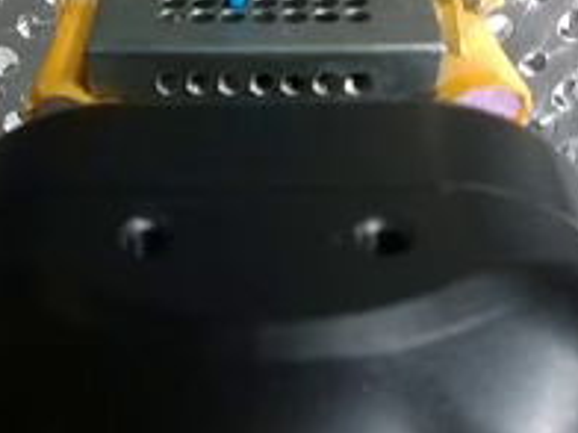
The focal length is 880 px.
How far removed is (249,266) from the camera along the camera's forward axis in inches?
2.91

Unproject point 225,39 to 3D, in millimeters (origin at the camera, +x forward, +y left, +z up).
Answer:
(116, 8, 23)

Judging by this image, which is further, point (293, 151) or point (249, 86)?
point (249, 86)

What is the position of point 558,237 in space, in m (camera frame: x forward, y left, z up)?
(0.082, -0.024, -0.002)

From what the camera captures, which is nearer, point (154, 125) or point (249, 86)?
point (154, 125)

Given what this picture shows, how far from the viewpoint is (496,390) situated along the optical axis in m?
0.072

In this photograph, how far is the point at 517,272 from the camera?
7.6 cm

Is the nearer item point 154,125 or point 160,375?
point 160,375

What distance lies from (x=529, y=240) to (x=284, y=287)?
2.3 cm

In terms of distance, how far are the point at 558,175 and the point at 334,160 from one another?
0.077 feet

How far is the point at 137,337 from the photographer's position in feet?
0.228

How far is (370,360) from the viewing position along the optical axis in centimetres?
7.0

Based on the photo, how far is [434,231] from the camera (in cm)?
7.8

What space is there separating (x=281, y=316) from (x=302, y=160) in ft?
0.067

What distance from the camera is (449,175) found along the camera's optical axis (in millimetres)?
84

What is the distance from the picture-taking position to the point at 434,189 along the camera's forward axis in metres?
0.083

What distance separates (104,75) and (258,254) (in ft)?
0.169

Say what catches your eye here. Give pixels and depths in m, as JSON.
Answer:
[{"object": "connector", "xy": [269, 33], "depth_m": 0.117}]
